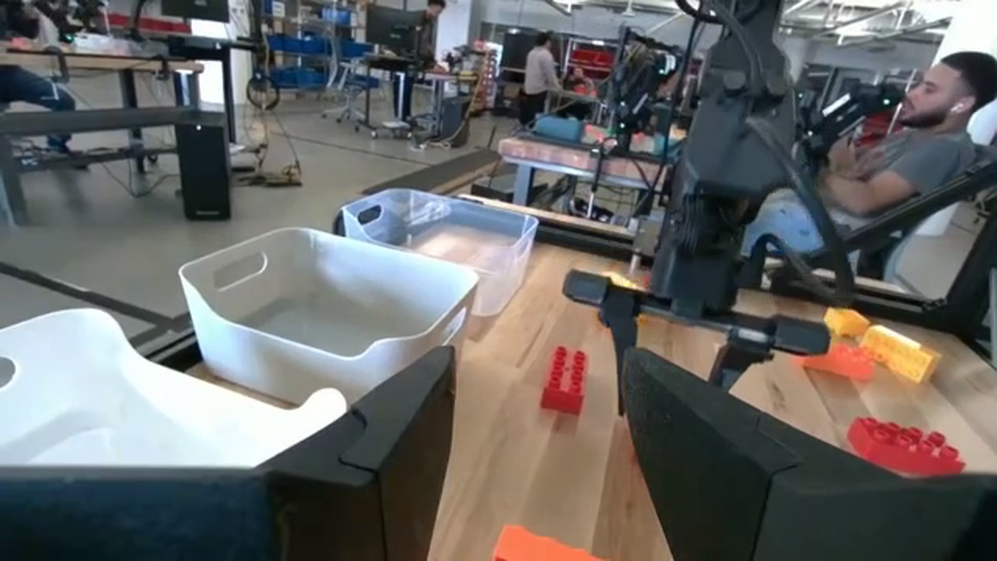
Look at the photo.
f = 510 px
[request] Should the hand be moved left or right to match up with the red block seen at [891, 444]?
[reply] Right.
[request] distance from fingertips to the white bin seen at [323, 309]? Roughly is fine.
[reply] About 41 cm.
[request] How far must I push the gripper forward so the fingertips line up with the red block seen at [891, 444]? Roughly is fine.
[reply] About 22 cm.
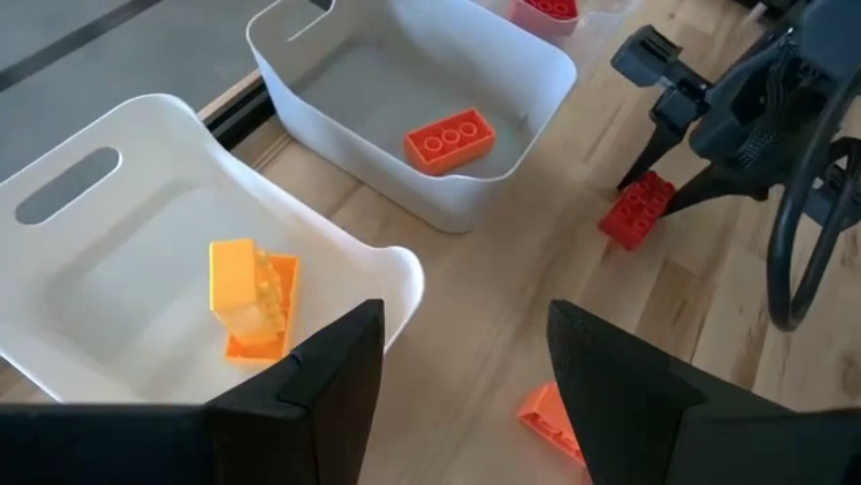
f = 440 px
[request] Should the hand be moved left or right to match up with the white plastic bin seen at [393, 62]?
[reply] Left.
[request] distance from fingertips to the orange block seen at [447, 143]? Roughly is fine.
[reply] About 24 cm.
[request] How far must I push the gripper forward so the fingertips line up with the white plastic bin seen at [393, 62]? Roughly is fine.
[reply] About 32 cm.
